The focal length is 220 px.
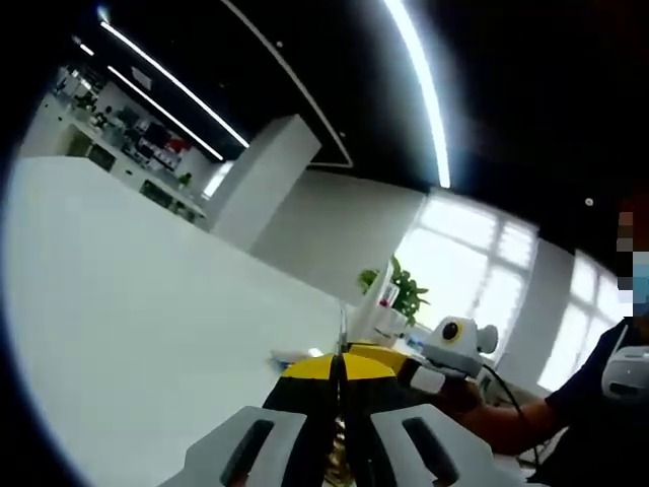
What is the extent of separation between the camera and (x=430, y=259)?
2451mm

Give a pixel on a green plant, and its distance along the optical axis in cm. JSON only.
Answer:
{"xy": [405, 294], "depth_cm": 100.3}

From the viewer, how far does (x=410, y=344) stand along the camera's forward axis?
1.169m

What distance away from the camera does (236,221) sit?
2518mm

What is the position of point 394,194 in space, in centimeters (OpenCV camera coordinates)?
(88.4, -92.2, 299.1)

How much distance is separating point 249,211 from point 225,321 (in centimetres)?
263.9

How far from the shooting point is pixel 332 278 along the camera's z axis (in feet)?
9.578

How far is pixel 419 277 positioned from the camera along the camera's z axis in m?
2.429

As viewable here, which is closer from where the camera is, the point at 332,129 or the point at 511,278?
the point at 511,278

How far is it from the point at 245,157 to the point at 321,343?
2959 millimetres

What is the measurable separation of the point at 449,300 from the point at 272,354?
7.910 ft

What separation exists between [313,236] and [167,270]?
3110 mm

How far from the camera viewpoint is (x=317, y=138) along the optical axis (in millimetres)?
3054

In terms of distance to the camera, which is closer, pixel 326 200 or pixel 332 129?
pixel 332 129

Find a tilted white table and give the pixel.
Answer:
(152, 334)

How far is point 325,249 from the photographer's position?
3.146 m

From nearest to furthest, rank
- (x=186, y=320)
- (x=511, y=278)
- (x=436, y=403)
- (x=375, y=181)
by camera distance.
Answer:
(x=436, y=403), (x=186, y=320), (x=511, y=278), (x=375, y=181)

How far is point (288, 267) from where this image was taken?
333.9 cm

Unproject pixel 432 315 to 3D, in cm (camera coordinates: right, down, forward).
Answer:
(110.2, 65.4, 219.6)
